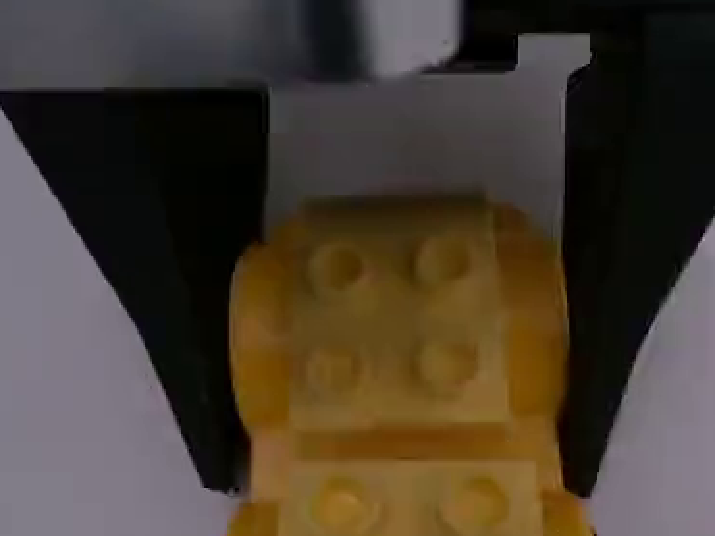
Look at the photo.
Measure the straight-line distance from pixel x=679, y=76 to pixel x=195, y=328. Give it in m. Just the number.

0.075

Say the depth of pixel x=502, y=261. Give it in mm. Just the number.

112

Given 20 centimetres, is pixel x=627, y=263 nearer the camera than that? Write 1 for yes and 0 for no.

1

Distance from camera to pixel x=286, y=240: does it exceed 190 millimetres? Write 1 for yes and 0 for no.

0

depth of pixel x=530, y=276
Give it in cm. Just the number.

11.0

